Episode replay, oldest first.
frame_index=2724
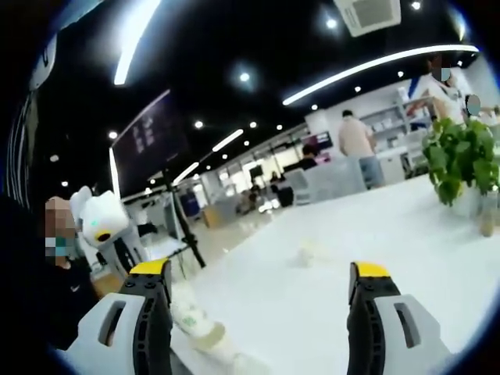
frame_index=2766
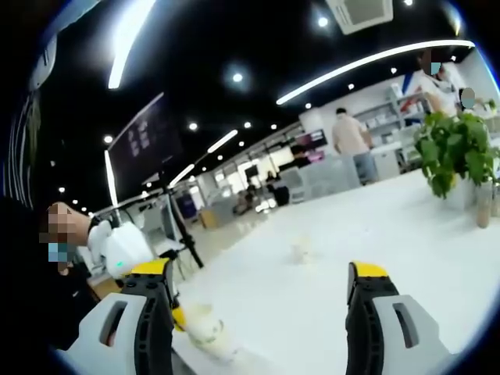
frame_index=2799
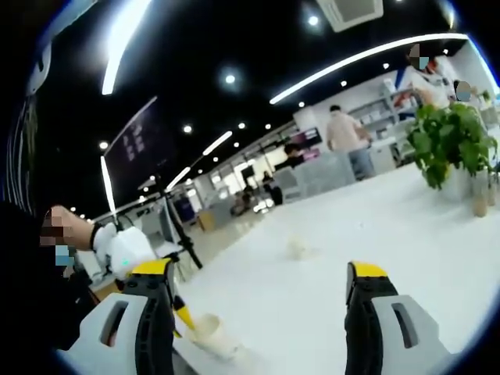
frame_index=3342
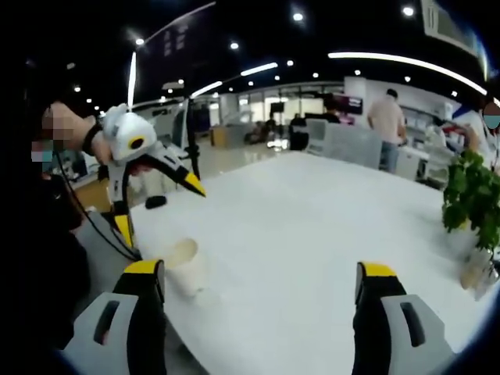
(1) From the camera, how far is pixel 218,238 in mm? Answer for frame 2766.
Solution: Roughly 3977 mm.
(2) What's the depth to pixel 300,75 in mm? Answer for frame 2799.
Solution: Roughly 3046 mm.
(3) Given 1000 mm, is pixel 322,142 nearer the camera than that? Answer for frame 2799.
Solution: No.
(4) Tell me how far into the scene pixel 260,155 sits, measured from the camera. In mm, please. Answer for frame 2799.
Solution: Roughly 5488 mm.
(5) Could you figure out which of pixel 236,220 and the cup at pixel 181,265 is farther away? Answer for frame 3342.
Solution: Pixel 236,220.
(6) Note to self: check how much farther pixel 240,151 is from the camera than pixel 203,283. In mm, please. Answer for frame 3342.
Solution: Roughly 4483 mm.
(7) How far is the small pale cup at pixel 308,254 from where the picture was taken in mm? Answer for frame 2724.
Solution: Roughly 451 mm.
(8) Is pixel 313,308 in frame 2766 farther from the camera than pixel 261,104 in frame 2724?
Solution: No.
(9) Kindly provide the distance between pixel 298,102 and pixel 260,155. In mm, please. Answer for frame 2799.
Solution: Roughly 2188 mm.
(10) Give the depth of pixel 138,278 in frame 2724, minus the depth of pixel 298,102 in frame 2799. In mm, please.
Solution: -4368 mm.
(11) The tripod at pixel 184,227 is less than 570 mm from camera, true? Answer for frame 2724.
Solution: No.
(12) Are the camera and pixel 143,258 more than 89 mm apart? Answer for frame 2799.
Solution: Yes.
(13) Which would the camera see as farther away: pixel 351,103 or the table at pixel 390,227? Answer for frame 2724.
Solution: Pixel 351,103.
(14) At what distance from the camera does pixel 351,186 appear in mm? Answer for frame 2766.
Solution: Roughly 1028 mm.
